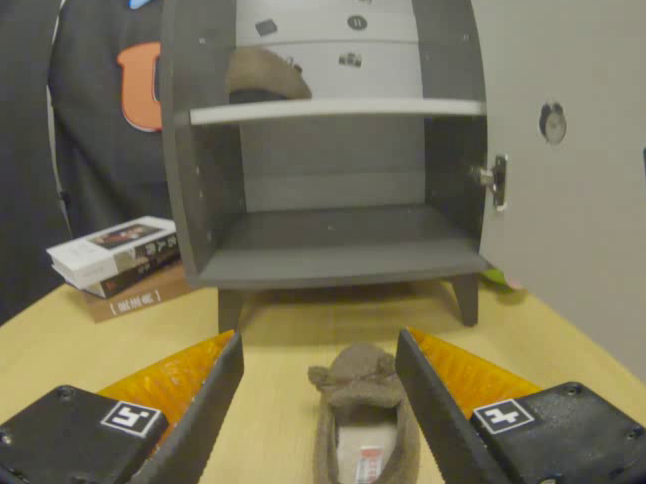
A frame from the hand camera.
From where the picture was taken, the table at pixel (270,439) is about 253 millimeters away.
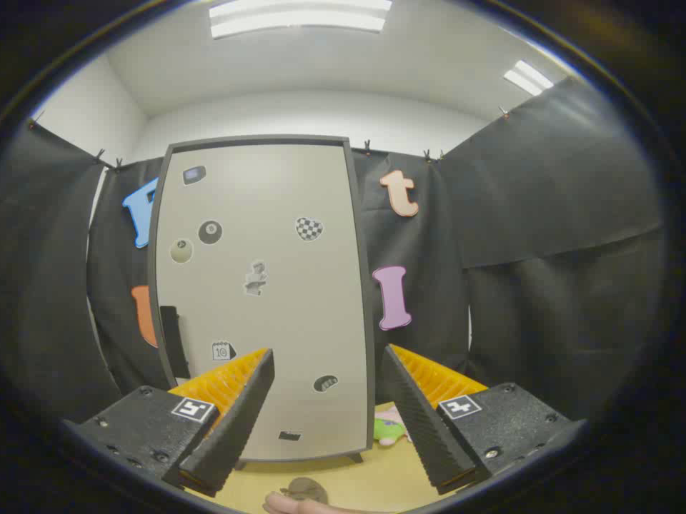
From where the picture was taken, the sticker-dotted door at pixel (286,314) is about 376 millimeters away.
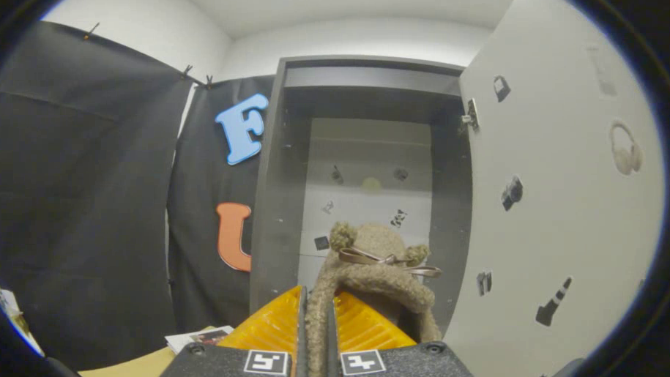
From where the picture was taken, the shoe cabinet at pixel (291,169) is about 521 millimeters away.
